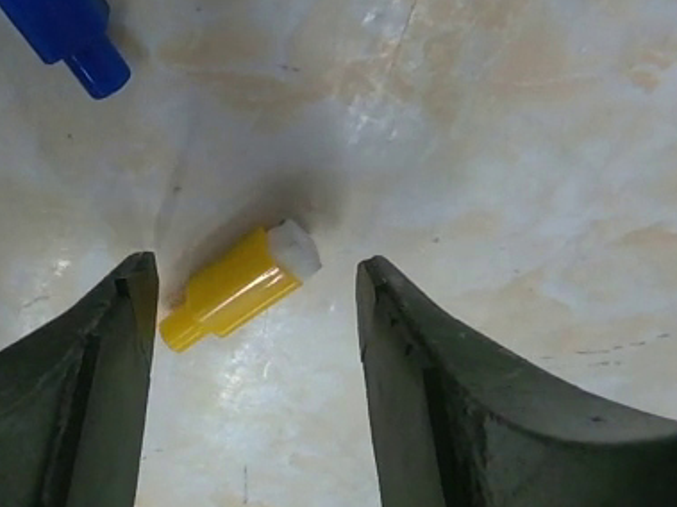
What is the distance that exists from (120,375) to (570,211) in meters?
0.113

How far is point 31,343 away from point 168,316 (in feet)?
0.230

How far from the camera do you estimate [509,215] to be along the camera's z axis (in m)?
0.169

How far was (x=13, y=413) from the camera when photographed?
67 millimetres

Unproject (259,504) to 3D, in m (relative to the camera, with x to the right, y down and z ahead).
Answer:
(-0.026, 0.080, 0.229)

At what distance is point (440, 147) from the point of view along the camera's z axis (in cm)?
15.3

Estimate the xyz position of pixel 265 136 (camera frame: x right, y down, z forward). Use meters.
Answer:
(-0.015, -0.024, 0.142)

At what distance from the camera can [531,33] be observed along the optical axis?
139 millimetres

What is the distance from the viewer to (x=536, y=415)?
7.2 centimetres

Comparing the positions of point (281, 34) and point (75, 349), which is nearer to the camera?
point (75, 349)

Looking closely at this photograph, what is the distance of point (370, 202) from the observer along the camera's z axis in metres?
0.159

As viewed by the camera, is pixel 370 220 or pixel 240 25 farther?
pixel 370 220

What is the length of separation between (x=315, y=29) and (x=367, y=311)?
5.5 cm

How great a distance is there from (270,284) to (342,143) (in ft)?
0.113

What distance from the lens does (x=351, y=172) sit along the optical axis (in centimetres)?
15.2

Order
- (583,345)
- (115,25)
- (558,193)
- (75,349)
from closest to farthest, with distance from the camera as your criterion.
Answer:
(75,349)
(115,25)
(558,193)
(583,345)

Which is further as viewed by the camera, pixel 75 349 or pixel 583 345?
pixel 583 345

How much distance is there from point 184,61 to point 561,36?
75mm

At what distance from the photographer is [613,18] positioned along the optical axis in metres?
0.141

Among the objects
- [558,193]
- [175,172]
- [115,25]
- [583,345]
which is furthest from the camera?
[583,345]

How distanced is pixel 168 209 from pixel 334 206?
0.037 m

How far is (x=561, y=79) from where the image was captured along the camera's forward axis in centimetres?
14.8

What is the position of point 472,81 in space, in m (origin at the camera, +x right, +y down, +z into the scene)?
(0.027, -0.035, 0.144)
